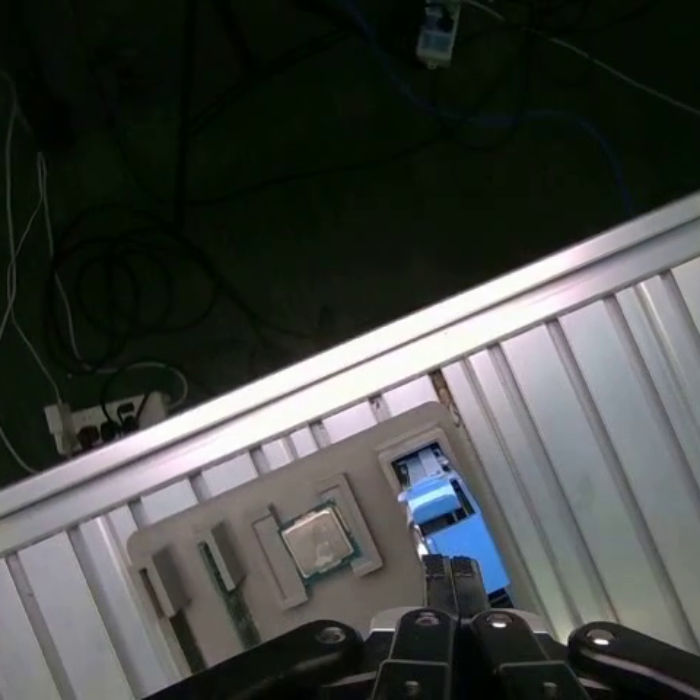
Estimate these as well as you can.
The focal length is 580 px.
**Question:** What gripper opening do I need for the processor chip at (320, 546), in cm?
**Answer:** Around 3.4 cm

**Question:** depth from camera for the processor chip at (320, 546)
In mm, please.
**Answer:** Around 329 mm

